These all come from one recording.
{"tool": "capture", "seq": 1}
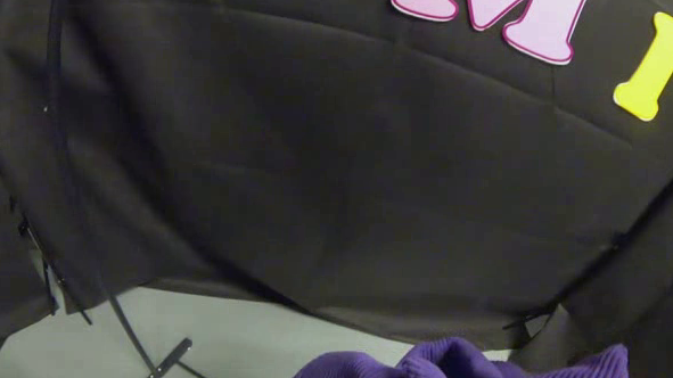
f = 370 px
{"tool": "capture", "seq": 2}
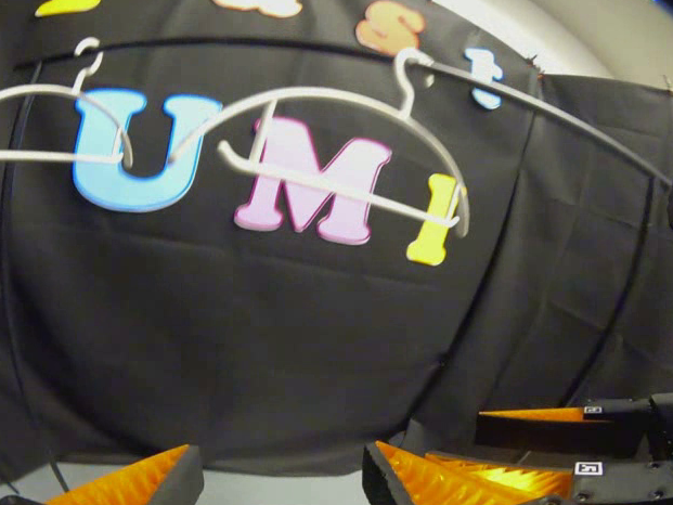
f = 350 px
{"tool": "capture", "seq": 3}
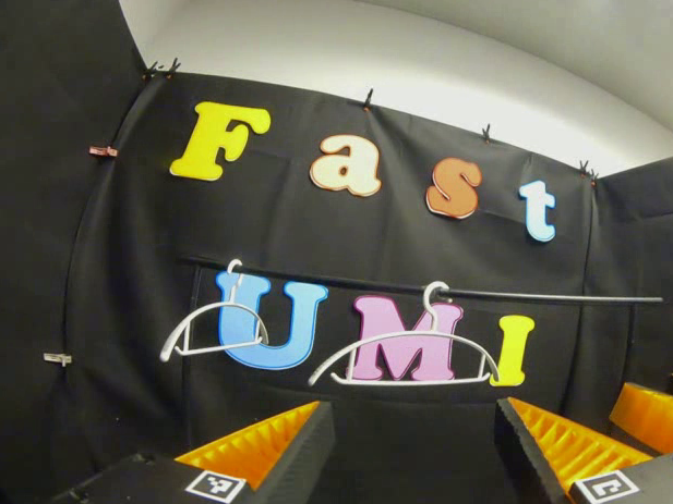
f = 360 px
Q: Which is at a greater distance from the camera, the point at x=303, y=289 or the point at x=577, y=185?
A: the point at x=577, y=185
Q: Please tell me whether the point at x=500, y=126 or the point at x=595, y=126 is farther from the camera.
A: the point at x=595, y=126
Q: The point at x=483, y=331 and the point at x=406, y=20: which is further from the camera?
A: the point at x=406, y=20
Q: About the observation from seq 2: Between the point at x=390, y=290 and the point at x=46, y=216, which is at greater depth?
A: the point at x=390, y=290
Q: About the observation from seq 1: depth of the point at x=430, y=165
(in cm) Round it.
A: 59 centimeters
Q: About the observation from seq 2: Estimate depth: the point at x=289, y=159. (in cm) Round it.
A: 67 centimeters
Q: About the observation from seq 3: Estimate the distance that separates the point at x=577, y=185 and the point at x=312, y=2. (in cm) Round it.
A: 192 centimeters
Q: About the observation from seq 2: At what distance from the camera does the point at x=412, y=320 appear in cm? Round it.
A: 83 centimeters
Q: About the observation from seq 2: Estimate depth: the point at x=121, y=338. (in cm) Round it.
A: 61 centimeters
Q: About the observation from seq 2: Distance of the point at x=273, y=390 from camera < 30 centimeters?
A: no
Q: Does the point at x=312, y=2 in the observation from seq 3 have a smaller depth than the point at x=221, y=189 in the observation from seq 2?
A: no
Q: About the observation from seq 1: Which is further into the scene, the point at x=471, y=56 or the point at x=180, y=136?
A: the point at x=180, y=136
